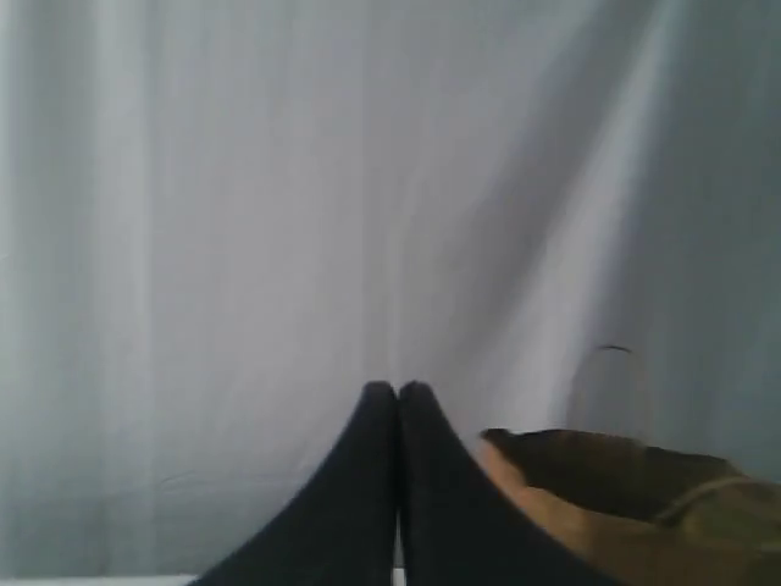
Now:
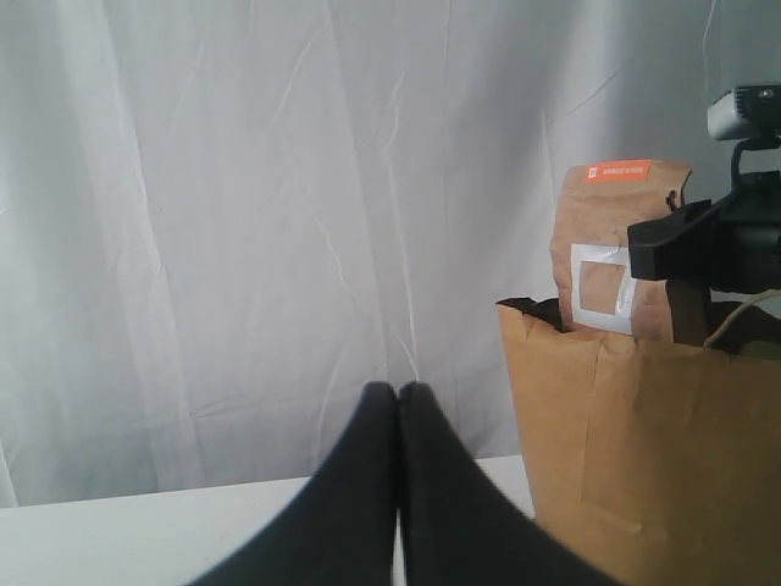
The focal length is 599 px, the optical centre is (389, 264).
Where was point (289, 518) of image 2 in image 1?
on the gripper
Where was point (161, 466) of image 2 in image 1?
[119, 536]
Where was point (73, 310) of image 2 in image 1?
[48, 368]
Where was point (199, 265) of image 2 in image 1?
[184, 334]
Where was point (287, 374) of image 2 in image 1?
[260, 452]
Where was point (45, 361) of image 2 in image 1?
[12, 417]
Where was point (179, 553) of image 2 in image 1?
out of view
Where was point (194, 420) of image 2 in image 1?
[159, 491]
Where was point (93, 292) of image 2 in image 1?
[71, 351]
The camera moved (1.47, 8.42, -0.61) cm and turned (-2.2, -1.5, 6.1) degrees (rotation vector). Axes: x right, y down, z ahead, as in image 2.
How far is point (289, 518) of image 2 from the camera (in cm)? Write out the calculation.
Same point in image 1: it moves with the camera, so can't triangulate
Estimated depth ≈ 7.2 cm
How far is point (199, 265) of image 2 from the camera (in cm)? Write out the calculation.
Same point in image 1: (184, 334)
Lens distortion: small
Corrected for the turn = (184, 334) rotated by (2.2, 1.5, -6.1) degrees = (209, 331)
Disparity in y = 331 - 265 = 66 px
Pixels from centre = 331 - 264 = 67 px
Depth = (focal length × move down - pixels from centre × move ahead) / disparity = (599 × 8.42 - 67 × (-0.61)) / 66 = (5043.58 - (-40.87)) / 66 = 5084.45 / 66 = 77.0 cm
